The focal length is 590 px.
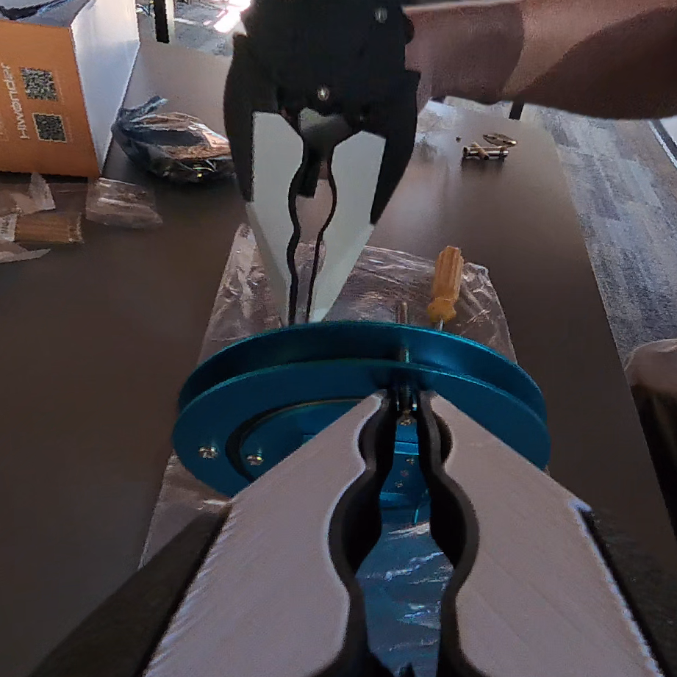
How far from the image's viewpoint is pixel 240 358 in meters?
0.165

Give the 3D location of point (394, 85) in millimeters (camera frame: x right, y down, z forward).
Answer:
(30, -114, 307)

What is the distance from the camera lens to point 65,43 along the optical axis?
0.409 m

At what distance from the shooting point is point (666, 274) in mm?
2103

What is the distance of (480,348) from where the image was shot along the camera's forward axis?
154mm

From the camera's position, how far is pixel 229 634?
71 mm

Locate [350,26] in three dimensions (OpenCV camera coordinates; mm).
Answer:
(10, -137, 307)

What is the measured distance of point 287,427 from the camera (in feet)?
0.569

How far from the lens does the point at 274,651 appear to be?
0.221 ft

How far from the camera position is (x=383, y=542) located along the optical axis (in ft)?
0.762

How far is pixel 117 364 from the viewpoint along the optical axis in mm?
308
